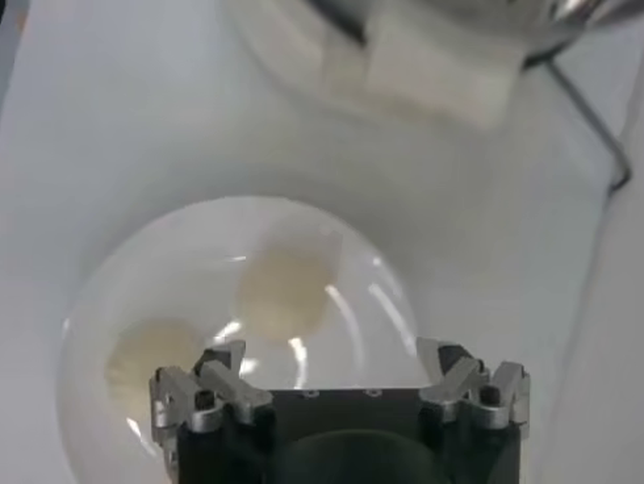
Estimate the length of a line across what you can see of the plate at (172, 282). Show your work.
Actual size ≈ 29.4 cm
Opposite edges: (58, 388), (388, 264)
Size in pixels = sqrt((388 - 58)^2 + (388 - 264)^2) = 353 px
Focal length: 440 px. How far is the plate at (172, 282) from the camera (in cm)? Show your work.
Distance from the camera = focal length * actual size / size in pixels = 440 * 29.4 / 353 = 36.6 cm
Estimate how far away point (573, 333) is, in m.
0.481
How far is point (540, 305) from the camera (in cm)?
46.9
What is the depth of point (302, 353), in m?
0.401
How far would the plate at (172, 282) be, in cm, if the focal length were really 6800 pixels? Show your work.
Distance from the camera = focal length * actual size / size in pixels = 6800 * 29.4 / 353 = 566.3 cm
